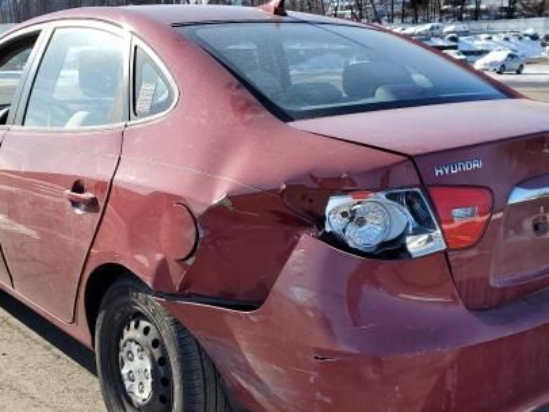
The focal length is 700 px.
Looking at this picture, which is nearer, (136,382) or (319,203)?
(319,203)

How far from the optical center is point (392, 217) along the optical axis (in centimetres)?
194

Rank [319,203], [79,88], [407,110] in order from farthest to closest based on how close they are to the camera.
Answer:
[79,88] > [407,110] > [319,203]

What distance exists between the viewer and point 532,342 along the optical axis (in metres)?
2.08

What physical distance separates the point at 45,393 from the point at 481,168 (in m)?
2.29

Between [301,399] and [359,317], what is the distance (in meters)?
0.34

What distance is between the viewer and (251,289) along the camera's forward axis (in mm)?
2098

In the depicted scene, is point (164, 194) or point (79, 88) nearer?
point (164, 194)

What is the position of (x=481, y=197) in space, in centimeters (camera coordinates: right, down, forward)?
(60, -2, 203)

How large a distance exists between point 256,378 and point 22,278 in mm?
1650

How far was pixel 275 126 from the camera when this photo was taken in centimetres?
222

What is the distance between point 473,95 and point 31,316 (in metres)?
2.85

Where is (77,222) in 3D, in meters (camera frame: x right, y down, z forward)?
(-0.77, 0.07, 2.74)

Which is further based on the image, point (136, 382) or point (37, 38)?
point (37, 38)

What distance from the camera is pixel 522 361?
207 centimetres

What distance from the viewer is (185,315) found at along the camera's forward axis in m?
2.29

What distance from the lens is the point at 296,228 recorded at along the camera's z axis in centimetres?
200

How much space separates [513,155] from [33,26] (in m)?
2.49

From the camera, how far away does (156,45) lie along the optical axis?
2698 mm

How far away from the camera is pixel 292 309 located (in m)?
1.98

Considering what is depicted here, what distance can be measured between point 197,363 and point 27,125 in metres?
1.56

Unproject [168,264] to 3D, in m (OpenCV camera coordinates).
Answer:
(-0.35, 0.20, 2.31)

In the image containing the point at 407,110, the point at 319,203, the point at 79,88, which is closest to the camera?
the point at 319,203
